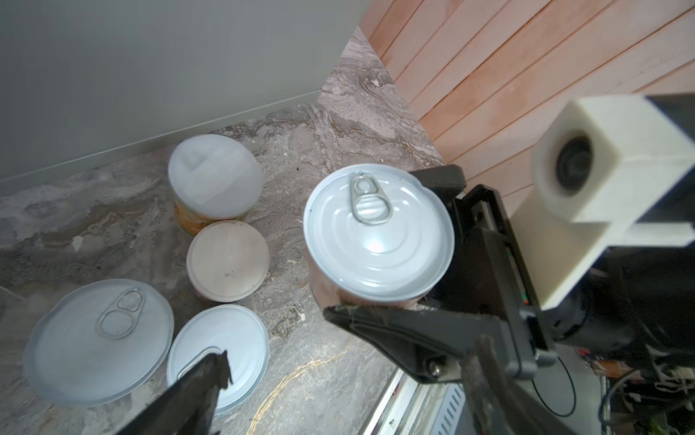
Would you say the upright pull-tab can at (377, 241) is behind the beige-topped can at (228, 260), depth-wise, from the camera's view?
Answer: no
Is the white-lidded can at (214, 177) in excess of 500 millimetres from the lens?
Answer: no
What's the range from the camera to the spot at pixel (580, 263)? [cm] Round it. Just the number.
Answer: 10
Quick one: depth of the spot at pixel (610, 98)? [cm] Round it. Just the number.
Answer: 8
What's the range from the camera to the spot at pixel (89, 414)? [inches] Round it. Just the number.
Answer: 8
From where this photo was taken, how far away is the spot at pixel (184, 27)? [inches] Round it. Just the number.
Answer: 7
